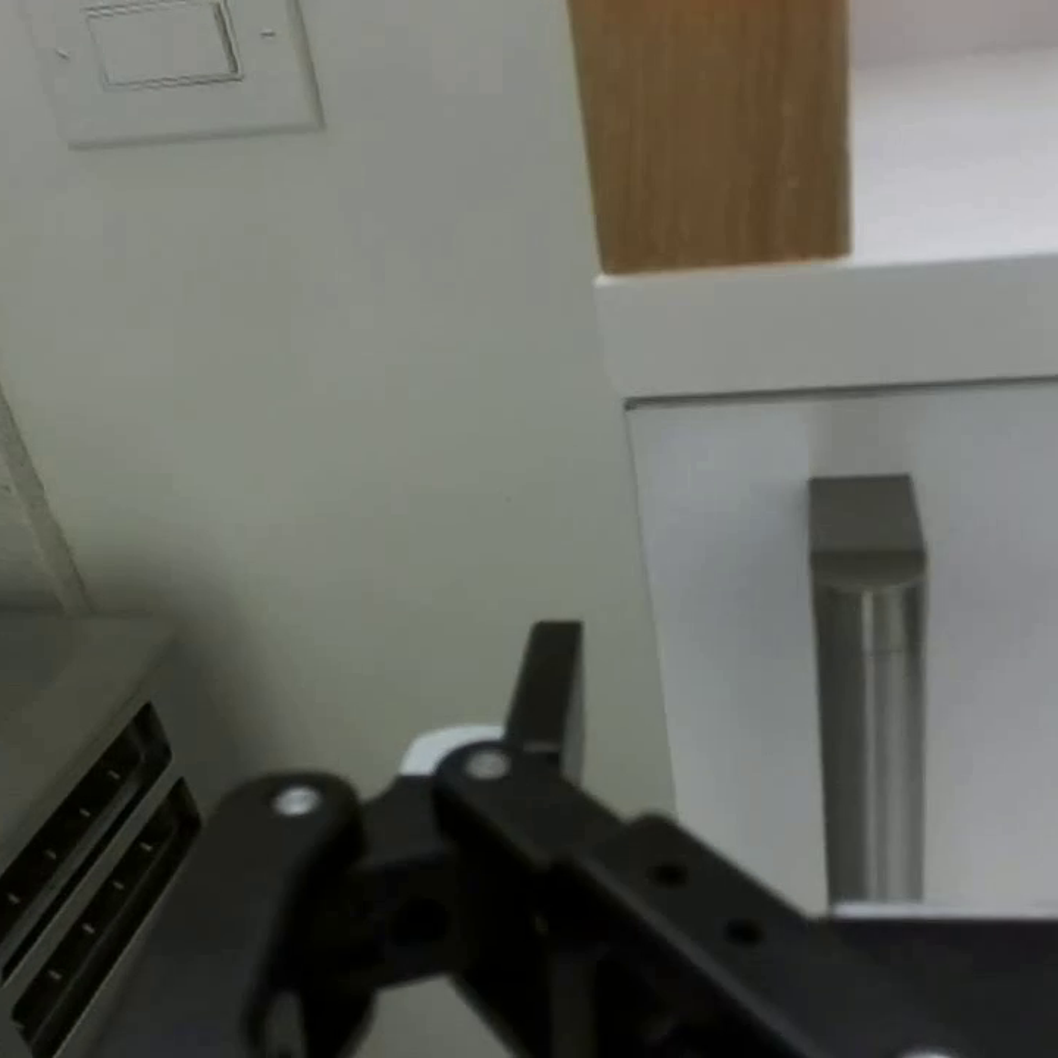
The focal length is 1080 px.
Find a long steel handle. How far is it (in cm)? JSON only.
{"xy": [861, 509], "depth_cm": 16.4}
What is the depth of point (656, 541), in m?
0.181
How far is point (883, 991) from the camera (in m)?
0.075
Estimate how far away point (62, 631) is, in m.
0.541
